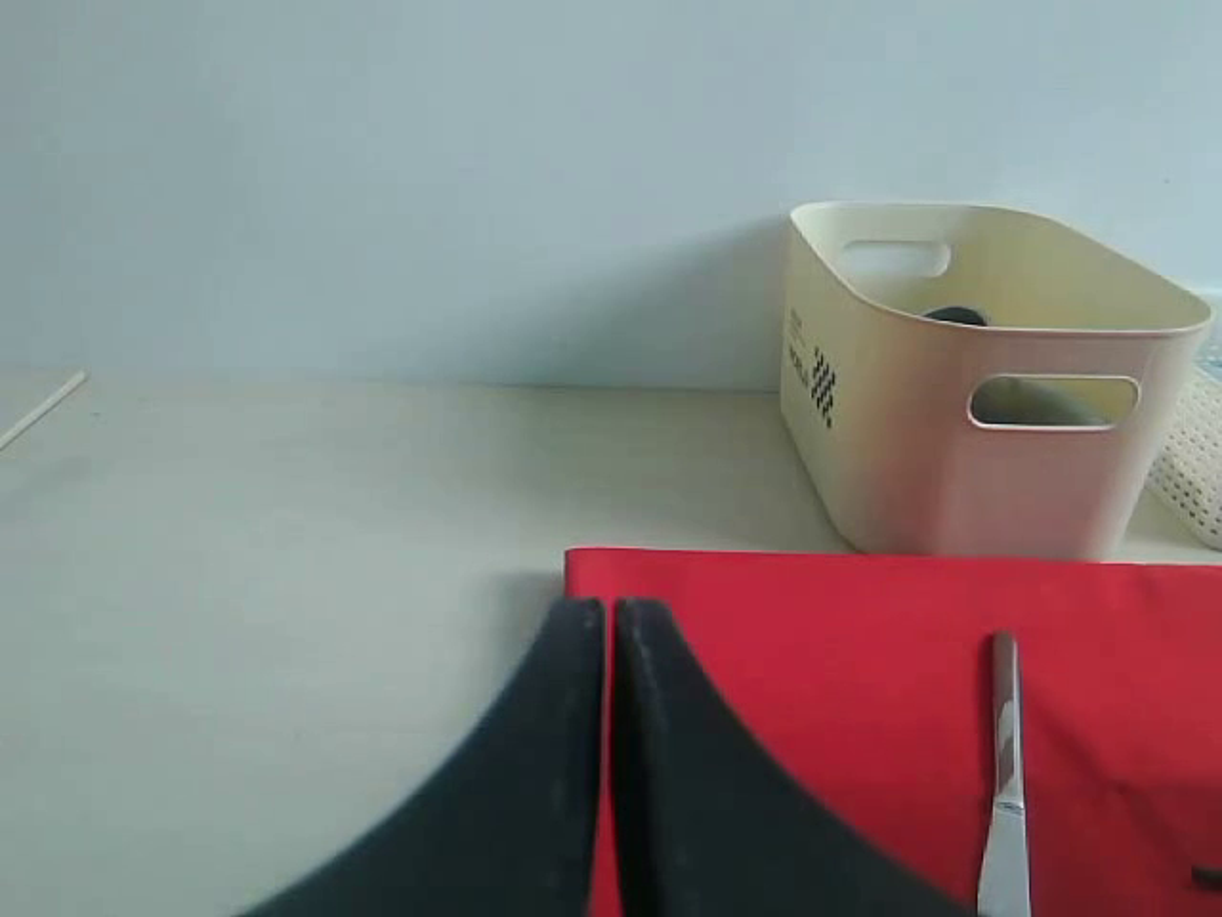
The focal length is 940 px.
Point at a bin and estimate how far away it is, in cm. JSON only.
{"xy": [972, 440], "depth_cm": 46.8}
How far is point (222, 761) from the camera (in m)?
0.38
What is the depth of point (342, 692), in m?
0.41
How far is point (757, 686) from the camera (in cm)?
40.5
